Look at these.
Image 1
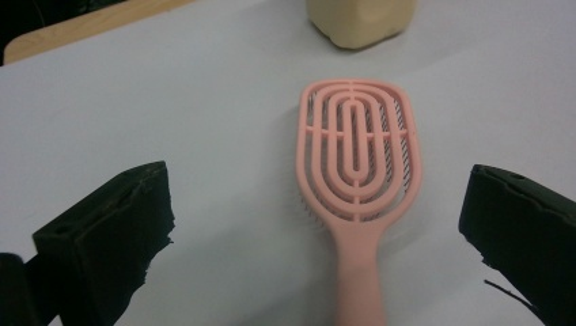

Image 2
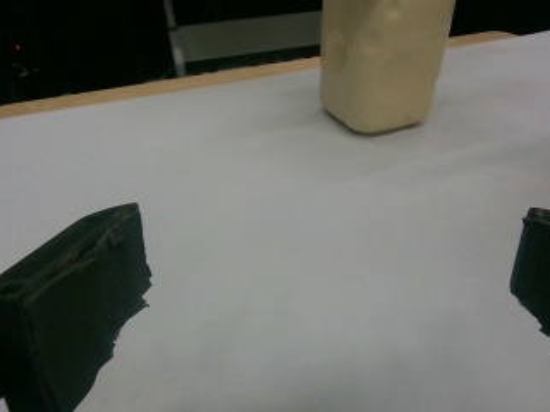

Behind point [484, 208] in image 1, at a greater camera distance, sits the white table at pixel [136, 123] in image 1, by 0.170 m.
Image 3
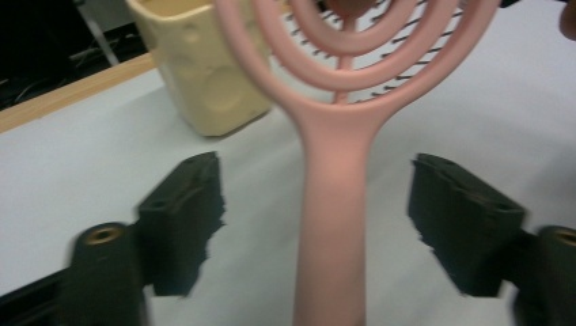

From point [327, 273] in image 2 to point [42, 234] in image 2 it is 0.178 m.
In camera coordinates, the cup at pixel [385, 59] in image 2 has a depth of 0.273 m.
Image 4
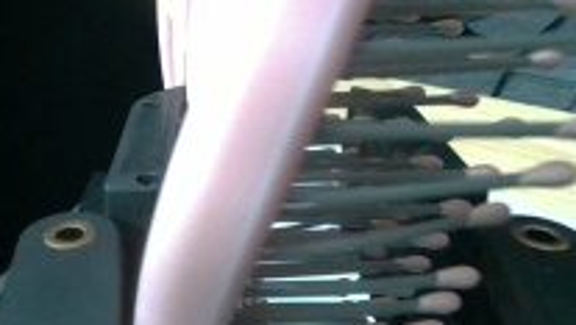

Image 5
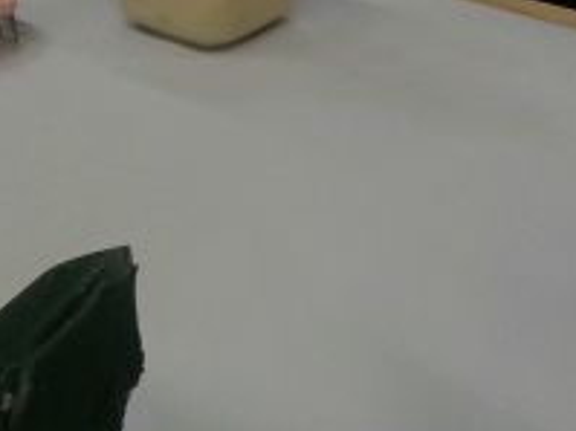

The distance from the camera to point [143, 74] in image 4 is 1.129 m.
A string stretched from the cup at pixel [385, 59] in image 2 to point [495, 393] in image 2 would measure 0.225 m.
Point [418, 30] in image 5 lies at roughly 0.389 m from the camera.
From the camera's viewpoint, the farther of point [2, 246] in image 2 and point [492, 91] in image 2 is point [492, 91] in image 2.
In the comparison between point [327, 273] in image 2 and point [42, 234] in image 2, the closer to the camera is point [327, 273] in image 2.
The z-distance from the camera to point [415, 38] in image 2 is 0.270 m.
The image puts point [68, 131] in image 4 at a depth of 1.050 m.
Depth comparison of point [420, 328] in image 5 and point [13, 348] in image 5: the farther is point [420, 328] in image 5.
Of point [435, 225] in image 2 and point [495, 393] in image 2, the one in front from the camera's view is point [495, 393] in image 2.
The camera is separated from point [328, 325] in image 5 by 0.196 m.
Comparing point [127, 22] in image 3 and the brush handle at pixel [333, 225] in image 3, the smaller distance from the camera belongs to the brush handle at pixel [333, 225] in image 3.
